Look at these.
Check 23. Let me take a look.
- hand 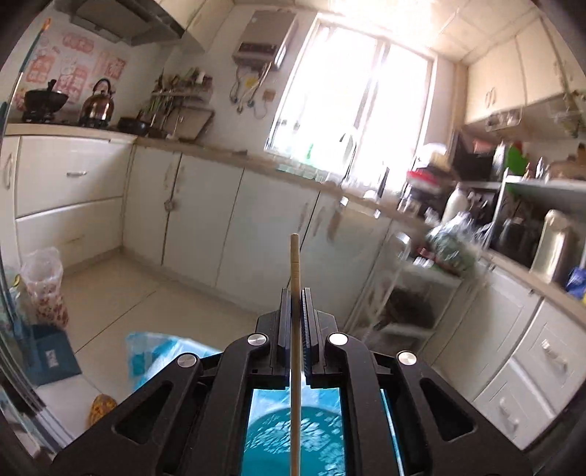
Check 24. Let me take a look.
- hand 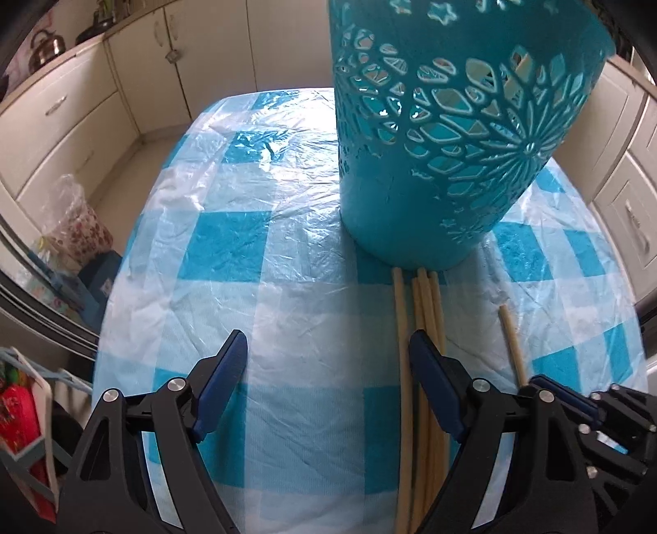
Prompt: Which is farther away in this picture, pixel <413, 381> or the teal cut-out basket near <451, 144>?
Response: Pixel <413, 381>

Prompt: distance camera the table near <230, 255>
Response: About 146 millimetres

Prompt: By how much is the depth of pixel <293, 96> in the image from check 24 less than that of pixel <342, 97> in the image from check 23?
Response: 1152 millimetres

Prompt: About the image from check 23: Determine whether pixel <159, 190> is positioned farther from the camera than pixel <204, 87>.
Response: No

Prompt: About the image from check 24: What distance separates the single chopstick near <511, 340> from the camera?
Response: About 117 millimetres

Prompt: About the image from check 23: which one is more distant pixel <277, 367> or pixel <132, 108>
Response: Pixel <132, 108>

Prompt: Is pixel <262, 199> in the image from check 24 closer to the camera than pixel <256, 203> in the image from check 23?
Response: Yes

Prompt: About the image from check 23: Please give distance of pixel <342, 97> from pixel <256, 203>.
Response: About 1108 millimetres

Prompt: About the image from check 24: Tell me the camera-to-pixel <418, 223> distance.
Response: About 108 millimetres

